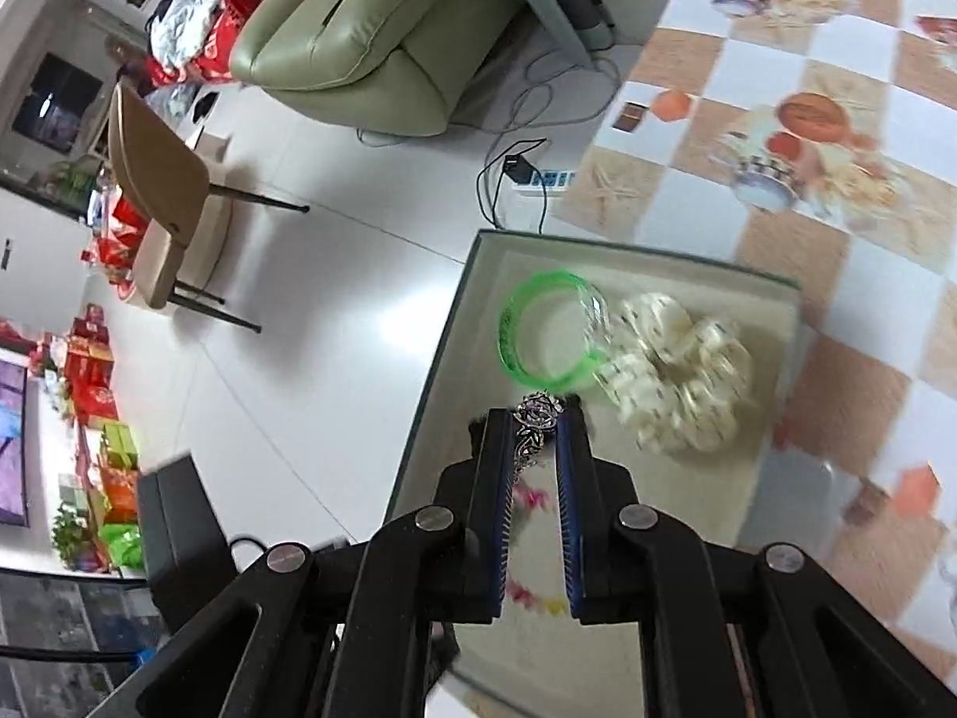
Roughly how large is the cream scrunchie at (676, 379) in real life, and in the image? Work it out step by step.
Actual size ≈ 7.4 cm
Opposite edges: (647, 449), (692, 320)
Apparent size = √((692 − 647)² + (449 − 320)²) = 137 px
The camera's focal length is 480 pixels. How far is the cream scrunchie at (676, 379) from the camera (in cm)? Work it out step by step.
Depth = focal length × actual size / apparent size = 480 × 7.4 / 137 = 25.9 cm
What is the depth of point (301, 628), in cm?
5.3
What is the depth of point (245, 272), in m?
1.638
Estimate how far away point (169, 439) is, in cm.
171.9
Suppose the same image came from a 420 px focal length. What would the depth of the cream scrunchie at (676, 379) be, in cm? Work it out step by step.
Depth = focal length × actual size / apparent size = 420 × 7.4 / 137 = 22.7 cm
